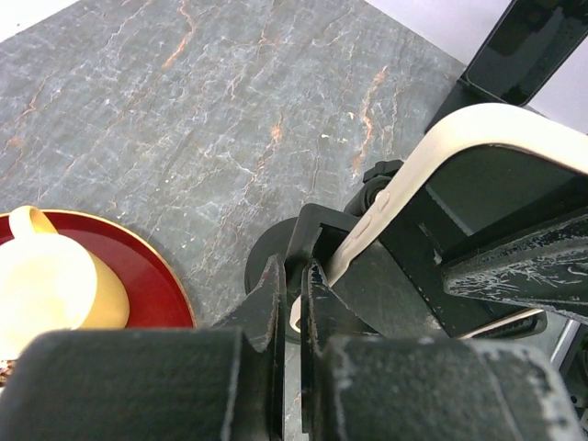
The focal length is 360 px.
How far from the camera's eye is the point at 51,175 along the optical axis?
1.234ft

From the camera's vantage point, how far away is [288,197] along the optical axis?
0.390 m

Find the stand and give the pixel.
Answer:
(308, 234)

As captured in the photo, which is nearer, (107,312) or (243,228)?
(107,312)

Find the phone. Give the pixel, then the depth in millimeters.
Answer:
(525, 46), 353 millimeters

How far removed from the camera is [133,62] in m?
0.445

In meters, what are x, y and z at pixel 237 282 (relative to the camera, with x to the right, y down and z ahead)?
(-0.060, 0.059, 0.350)

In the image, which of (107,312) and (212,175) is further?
(212,175)

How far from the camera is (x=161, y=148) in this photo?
400 mm

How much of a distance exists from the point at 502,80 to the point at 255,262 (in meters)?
0.323

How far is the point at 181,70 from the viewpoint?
0.446 m

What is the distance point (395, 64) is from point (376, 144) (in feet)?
0.449

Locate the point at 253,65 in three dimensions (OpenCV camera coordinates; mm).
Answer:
(-59, -200, 459)

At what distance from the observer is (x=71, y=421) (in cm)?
3.0

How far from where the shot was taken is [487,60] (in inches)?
14.87

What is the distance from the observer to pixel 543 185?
83mm

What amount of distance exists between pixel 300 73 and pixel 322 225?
0.381 meters

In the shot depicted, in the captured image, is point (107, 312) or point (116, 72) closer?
point (107, 312)

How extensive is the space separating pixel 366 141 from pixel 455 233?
0.328 meters
